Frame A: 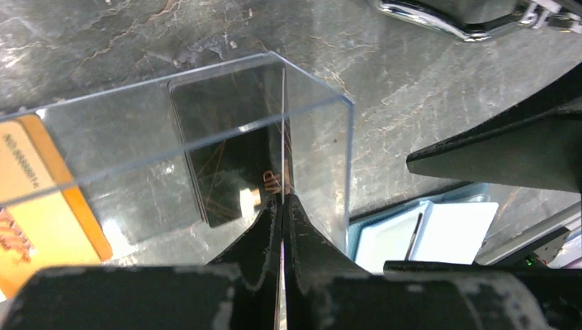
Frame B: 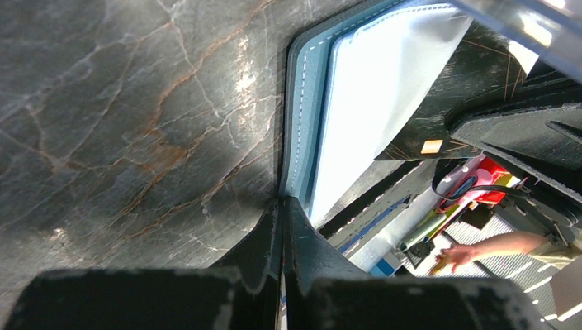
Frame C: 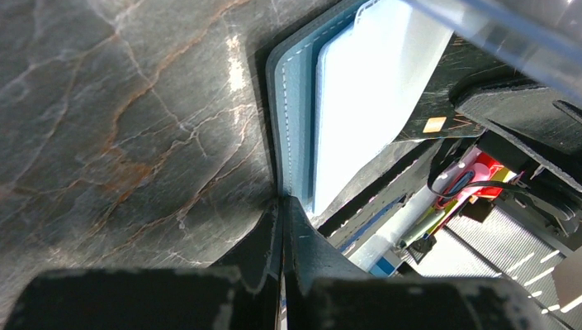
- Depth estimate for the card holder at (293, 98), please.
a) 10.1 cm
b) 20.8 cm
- a
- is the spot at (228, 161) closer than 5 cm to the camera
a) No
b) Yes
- a
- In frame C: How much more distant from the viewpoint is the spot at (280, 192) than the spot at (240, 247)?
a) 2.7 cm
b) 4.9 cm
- b
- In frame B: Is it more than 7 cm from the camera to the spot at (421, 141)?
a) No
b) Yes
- b
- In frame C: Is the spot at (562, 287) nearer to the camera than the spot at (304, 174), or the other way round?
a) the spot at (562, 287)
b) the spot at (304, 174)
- b
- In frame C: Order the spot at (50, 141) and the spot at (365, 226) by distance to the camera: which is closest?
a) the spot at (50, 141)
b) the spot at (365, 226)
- a
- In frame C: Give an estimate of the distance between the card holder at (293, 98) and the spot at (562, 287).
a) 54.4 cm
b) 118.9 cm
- b
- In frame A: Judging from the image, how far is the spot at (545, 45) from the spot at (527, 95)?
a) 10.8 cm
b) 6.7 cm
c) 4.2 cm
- c
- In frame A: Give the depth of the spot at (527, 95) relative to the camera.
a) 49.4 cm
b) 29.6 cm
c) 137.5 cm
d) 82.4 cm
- b
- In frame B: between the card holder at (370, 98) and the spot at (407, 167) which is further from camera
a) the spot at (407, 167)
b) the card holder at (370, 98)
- a
